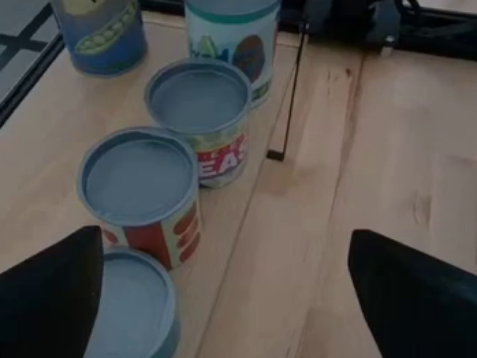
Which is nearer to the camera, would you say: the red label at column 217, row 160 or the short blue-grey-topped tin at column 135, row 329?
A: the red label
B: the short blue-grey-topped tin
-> B
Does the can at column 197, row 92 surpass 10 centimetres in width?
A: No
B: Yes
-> A
